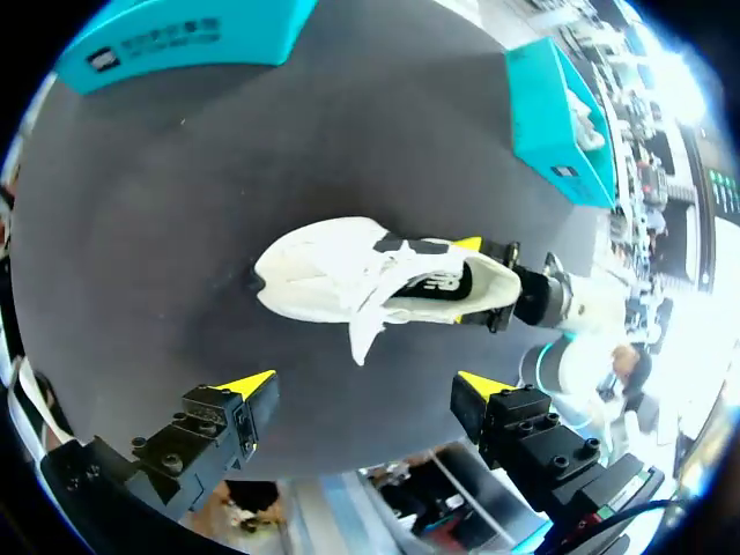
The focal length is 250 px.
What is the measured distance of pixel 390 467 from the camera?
4.855ft

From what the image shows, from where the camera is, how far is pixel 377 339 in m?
0.328

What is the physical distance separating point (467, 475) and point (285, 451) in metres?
1.848

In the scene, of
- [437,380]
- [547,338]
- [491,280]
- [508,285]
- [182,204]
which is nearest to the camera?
[182,204]

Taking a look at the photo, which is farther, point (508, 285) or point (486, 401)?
point (508, 285)

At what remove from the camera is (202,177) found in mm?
203

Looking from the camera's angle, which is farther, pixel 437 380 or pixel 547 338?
pixel 547 338

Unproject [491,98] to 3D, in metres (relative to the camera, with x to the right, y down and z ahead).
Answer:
(0.229, -0.341, 0.312)

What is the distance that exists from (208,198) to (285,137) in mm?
107

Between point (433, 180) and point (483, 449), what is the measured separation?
315 millimetres

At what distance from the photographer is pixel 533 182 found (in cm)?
39.2

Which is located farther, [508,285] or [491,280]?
[491,280]

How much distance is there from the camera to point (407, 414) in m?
0.389

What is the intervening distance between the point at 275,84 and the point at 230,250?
20.4cm

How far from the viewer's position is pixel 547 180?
1.356 feet

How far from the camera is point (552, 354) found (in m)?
0.335

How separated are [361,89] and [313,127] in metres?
0.086

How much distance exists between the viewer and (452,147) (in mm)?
305

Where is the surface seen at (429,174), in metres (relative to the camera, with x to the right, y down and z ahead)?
(0.084, -0.148, 0.302)

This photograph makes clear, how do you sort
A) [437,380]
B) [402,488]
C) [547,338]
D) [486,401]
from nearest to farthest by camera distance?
[486,401] < [437,380] < [547,338] < [402,488]

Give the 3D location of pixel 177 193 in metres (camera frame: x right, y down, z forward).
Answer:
(-0.208, -0.098, 0.195)

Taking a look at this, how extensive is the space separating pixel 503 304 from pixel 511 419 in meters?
0.229

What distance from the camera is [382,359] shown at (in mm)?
339
